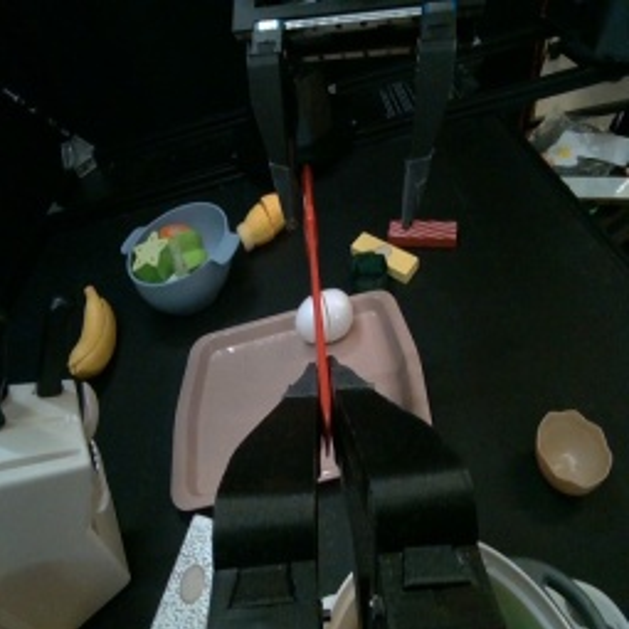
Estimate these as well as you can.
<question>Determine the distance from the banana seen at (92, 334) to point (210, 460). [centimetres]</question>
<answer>About 19.6 cm.</answer>
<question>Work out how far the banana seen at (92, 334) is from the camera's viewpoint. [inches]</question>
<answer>About 17.0 in.</answer>
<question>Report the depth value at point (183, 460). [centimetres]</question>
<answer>About 33.5 cm.</answer>
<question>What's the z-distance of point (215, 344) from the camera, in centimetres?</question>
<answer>About 42.0 cm.</answer>
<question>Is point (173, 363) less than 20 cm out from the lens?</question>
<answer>No.</answer>
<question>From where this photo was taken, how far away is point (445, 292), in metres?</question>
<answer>About 0.417 m.</answer>
